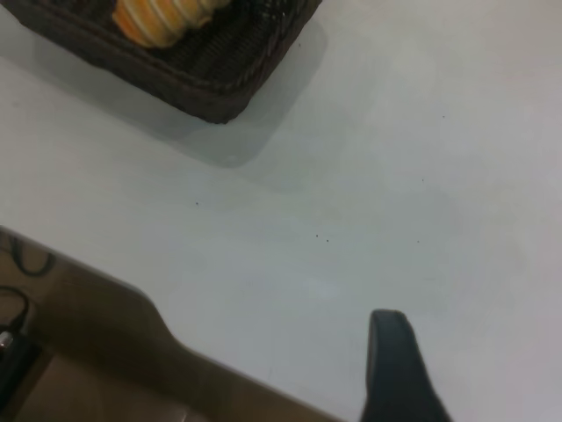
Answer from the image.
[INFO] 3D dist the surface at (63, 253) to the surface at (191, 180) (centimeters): 11.8
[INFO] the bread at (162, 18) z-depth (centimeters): 46.9
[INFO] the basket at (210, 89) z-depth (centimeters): 38.4
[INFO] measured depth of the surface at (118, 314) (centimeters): 127.8
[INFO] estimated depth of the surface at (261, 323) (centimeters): 41.6
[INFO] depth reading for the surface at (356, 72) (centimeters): 52.2
